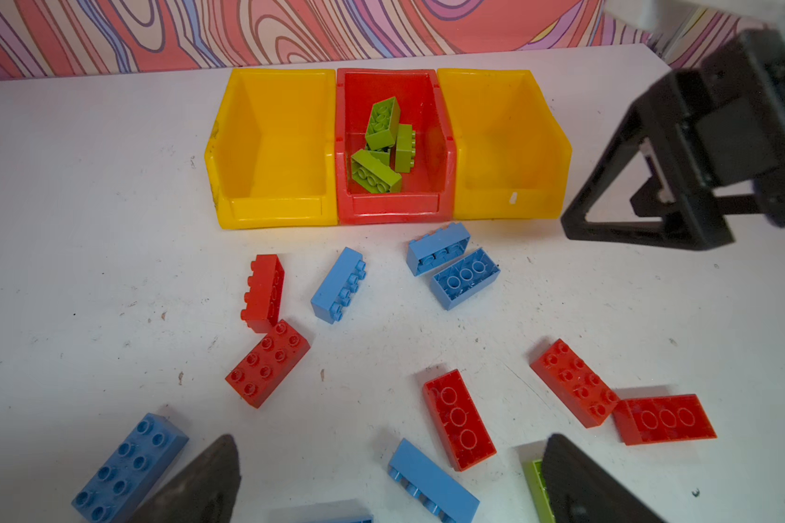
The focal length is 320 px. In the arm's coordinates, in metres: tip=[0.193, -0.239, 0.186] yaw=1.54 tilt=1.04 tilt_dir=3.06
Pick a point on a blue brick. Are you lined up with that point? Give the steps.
Blue brick: at (108, 499)
Spot straight below the gripper: (368, 478)
Gap right in the picture ~ -0.178 m
Gap up in the picture ~ -0.010 m
Picture right, in the arm's axes = (cos(yaw), sin(yaw)) = (cos(1.54), sin(1.54)) = (0.031, 1.000)
Picture up, in the arm's axes = (-sin(yaw), cos(yaw)) = (-1.000, 0.031)
Move = gap right * picture right + gap up * picture up = -0.178 * (0.031, 1.000) + (-0.010) * (-1.000, 0.031) = (0.004, -0.178) m
Target = tip + move = (0.193, -0.239) + (0.004, -0.178) = (0.197, -0.417) m
Distance to move = sqrt(0.004**2 + (-0.178)**2) = 0.178 m
Lined up (within 0.02 m)? 0.178 >= 0.02, so no
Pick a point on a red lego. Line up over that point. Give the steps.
Red lego: at (467, 443)
Spot straight below the gripper: (368, 478)
Gap right in the picture ~ 0.075 m
Gap up in the picture ~ 0.020 m
Picture right, in the arm's axes = (cos(yaw), sin(yaw)) = (cos(1.54), sin(1.54)) = (0.031, 1.000)
Picture up, in the arm's axes = (-sin(yaw), cos(yaw)) = (-1.000, 0.031)
Move = gap right * picture right + gap up * picture up = 0.075 * (0.031, 1.000) + 0.020 * (-1.000, 0.031) = (-0.018, 0.076) m
Target = tip + move = (0.193, -0.239) + (-0.018, 0.076) = (0.175, -0.163) m
Distance to move = sqrt((-0.018)**2 + 0.076**2) = 0.078 m
Already lined up (within 0.02 m)? 0.078 >= 0.02, so no
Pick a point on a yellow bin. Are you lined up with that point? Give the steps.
Yellow bin: at (270, 147)
Spot straight below the gripper: (368, 478)
Gap right in the picture ~ -0.139 m
Gap up in the picture ~ 0.353 m
Picture right, in the arm's axes = (cos(yaw), sin(yaw)) = (cos(1.54), sin(1.54)) = (0.031, 1.000)
Picture up, in the arm's axes = (-sin(yaw), cos(yaw)) = (-1.000, 0.031)
Move = gap right * picture right + gap up * picture up = -0.139 * (0.031, 1.000) + 0.353 * (-1.000, 0.031) = (-0.357, -0.128) m
Target = tip + move = (0.193, -0.239) + (-0.357, -0.128) = (-0.164, -0.367) m
Distance to move = sqrt((-0.357)**2 + (-0.128)**2) = 0.379 m
Lined up (within 0.02 m)? 0.379 >= 0.02, so no
